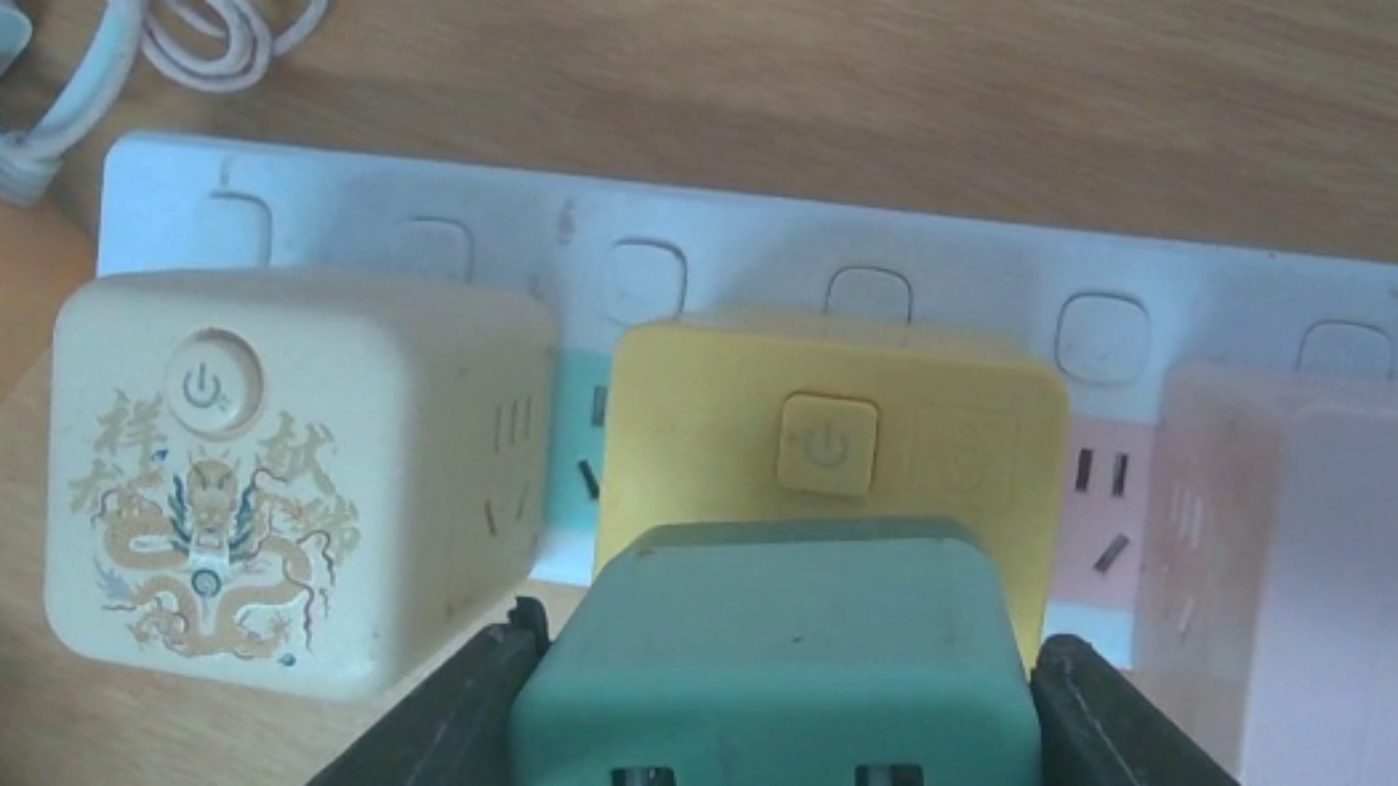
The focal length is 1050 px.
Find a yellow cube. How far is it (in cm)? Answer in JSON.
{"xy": [832, 432], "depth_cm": 13.2}
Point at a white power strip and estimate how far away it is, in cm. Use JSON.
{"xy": [1210, 313], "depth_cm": 18.3}
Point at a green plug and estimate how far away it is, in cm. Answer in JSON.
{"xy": [776, 739], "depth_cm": 7.5}
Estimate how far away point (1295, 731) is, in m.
0.127
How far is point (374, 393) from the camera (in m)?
0.139
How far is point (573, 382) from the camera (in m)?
0.196
